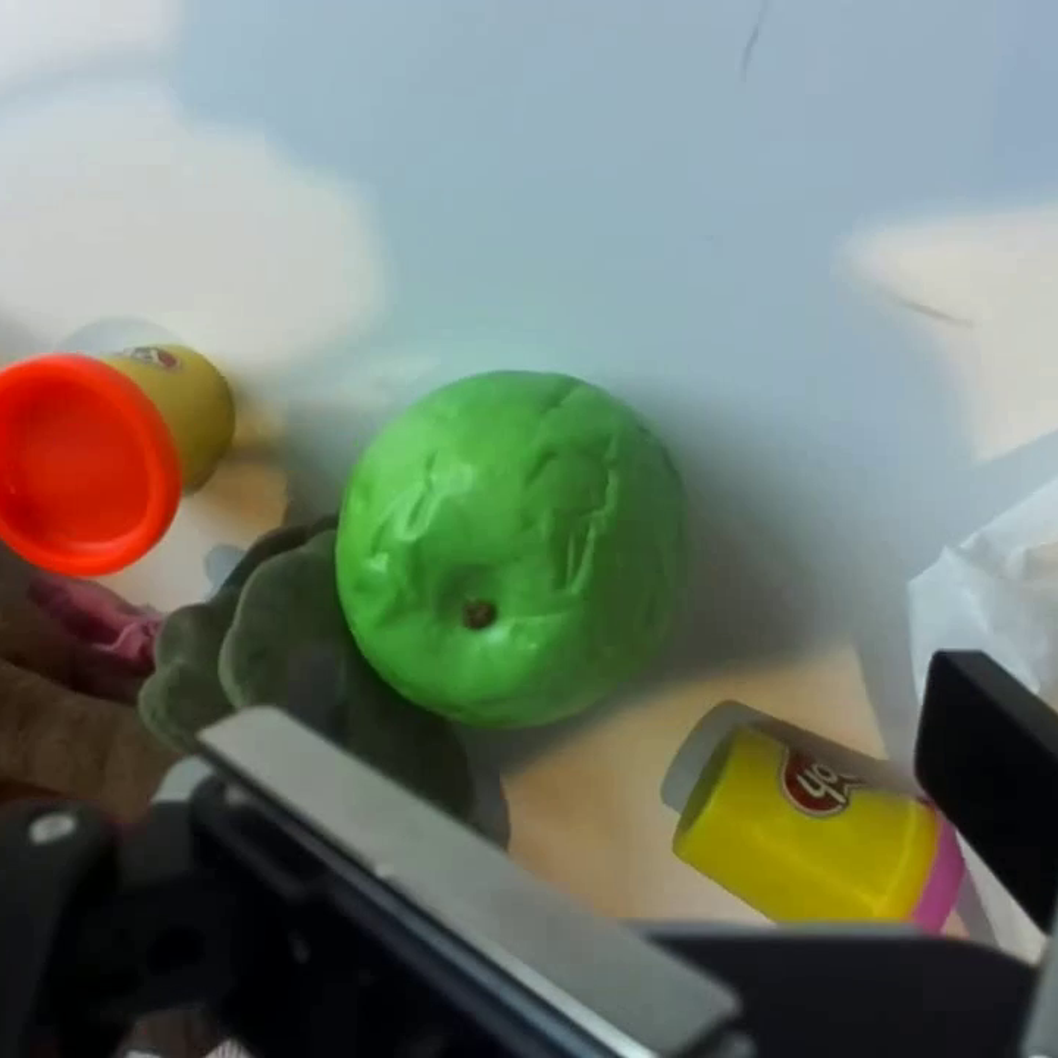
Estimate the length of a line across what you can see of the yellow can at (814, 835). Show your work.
Real size ≈ 7.8 cm
Edge pixels: (666, 773), (956, 895)
Size in the image = √((956 − 666)² + (895 − 773)²) = 315 px
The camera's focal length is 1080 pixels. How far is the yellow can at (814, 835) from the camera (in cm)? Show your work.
Distance = focal length × real size ÷ size in the image = 1080 × 7.8 ÷ 315 = 26.7 cm
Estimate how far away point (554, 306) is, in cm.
26.1
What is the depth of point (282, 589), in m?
0.244
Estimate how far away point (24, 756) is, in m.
0.266
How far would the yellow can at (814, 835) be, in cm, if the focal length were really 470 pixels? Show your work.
Distance = focal length × real size ÷ size in the image = 470 × 7.8 ÷ 315 = 11.6 cm
